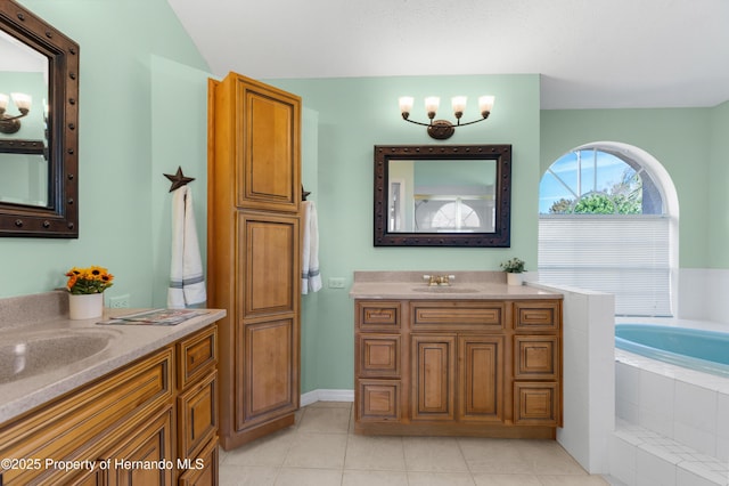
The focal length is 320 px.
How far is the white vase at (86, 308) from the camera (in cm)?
125.5
